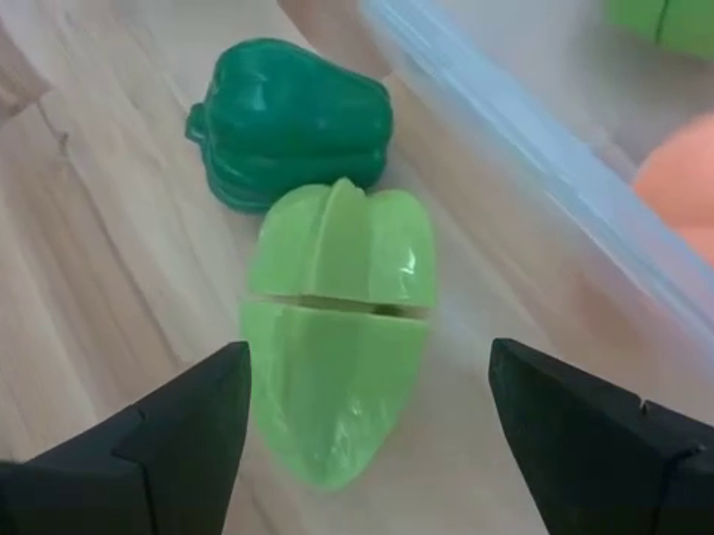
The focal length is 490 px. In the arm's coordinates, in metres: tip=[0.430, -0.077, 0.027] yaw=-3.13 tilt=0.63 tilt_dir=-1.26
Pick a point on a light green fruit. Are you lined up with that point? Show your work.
Light green fruit: pixel (339, 339)
Where the gripper would land if it went straight down: (375, 357)
Gap right in the image ~ -0.008 m
Gap up in the image ~ 0.004 m
Image right, in the arm's axes = (cos(yaw), sin(yaw)) = (cos(-3.13), sin(-3.13)) = (-1.000, -0.012)
Image up, in the arm's axes = (-sin(yaw), cos(yaw)) = (0.012, -1.000)
Move = gap right * image right + gap up * image up = -0.008 * (-1.000, -0.012) + 0.004 * (0.012, -1.000) = (0.008, -0.004) m
Target = tip + move = (0.430, -0.077) + (0.008, -0.004) = (0.438, -0.081) m
Length of the move = sqrt(0.008**2 + (-0.004)**2) = 0.009 m
Lined up (within 0.02 m)? 0.009 < 0.02, so yes
